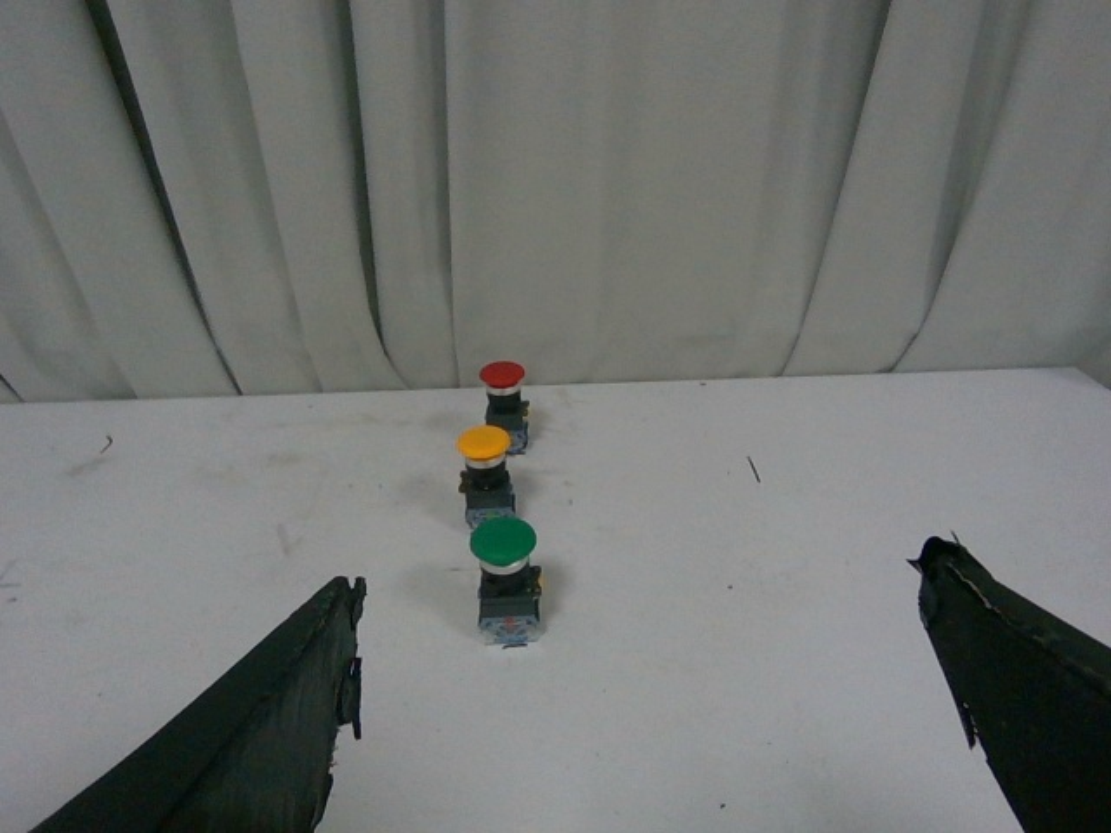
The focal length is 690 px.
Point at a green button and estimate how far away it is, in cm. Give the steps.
Pixel: (504, 542)
Opposite edges: (471, 542), (535, 542)
Size in the image = 535 - 471 = 64 px
True size ≈ 3.7 cm
Distance from the camera = focal length * true size / size in the image = 690 * 3.7 / 64 = 39.9 cm
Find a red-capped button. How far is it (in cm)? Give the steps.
Pixel: (499, 373)
Opposite edges: (479, 374), (523, 374)
Size in the image = 523 - 479 = 44 px
True size ≈ 3.6 cm
Distance from the camera = focal length * true size / size in the image = 690 * 3.6 / 44 = 56.5 cm
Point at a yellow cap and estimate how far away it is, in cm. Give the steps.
Pixel: (483, 441)
Opposite edges: (457, 443), (509, 443)
Size in the image = 509 - 457 = 52 px
True size ≈ 3.7 cm
Distance from the camera = focal length * true size / size in the image = 690 * 3.7 / 52 = 49.1 cm
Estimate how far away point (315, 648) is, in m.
0.08
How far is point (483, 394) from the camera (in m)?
0.70
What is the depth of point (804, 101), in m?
0.55
